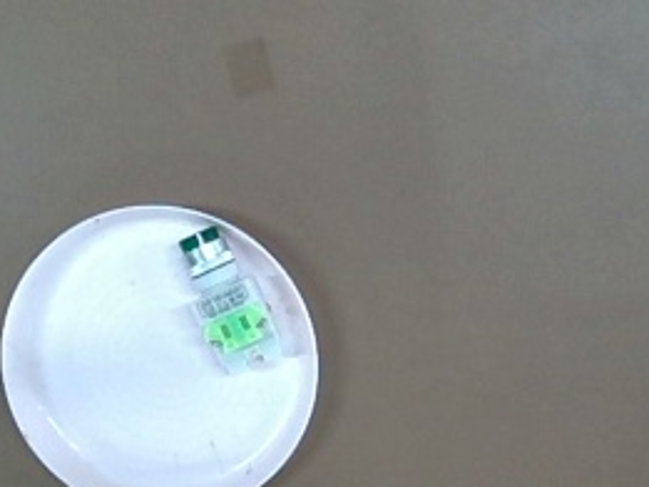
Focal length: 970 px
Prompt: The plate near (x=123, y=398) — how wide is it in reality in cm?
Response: 18.6

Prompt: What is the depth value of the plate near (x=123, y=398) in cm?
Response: 57.8

